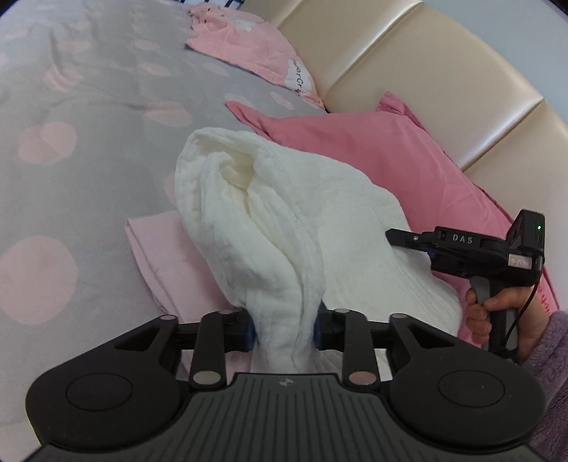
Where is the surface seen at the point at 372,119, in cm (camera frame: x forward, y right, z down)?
(49.4, 18.1, -24.8)

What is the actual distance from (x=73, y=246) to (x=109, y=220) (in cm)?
4.0

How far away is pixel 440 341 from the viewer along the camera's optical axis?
0.073 m

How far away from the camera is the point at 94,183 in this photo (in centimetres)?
18.7

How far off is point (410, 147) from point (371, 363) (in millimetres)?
473

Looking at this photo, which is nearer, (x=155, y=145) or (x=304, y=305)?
(x=304, y=305)

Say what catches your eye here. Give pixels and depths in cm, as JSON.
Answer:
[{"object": "cream headboard", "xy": [408, 71], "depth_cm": 57.8}, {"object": "white textured cloth", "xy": [284, 214], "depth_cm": 12.0}, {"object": "grey dotted bedspread", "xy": [71, 143], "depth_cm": 18.8}, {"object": "folded light pink garment", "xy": [167, 255], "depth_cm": 13.8}, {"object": "big pink pillow", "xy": [372, 152], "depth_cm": 41.1}]

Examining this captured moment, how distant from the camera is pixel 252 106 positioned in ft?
1.553

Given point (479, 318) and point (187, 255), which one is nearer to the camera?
point (187, 255)

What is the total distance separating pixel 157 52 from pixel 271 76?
0.338m

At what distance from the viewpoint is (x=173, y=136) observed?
0.946ft

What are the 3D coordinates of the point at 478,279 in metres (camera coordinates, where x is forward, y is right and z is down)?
(0.240, 0.218, 0.047)

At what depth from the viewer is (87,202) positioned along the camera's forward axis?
0.175m

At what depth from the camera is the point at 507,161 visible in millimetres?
440

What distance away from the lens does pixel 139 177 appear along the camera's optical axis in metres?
0.223

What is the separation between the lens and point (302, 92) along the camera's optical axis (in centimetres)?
73.3

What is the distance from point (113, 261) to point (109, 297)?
0.029 m

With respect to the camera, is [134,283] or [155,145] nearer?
[134,283]
